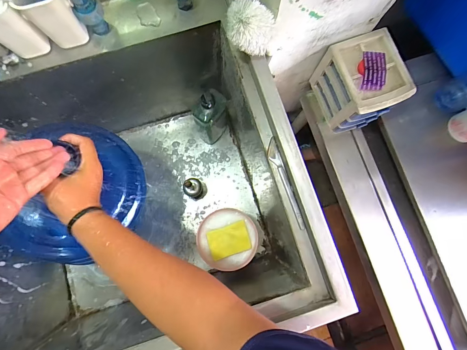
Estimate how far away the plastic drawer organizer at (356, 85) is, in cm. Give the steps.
Edges: (317, 101), (403, 61)
True span ≈ 22.7 cm
Span in pixels = √((403 − 317)² + (101 − 61)²) = 95 px
Focal length ≈ 270 px
Depth = focal length × true span ÷ span in pixels = 270 × 22.7 ÷ 95 = 64.5 cm
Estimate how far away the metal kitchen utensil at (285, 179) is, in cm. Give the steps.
Edges: (269, 141), (300, 229)
True span ≈ 16.3 cm
Span in pixels = √((300 − 269)² + (229 − 141)²) = 93 px
Depth = focal length × true span ÷ span in pixels = 270 × 16.3 ÷ 93 = 47.3 cm
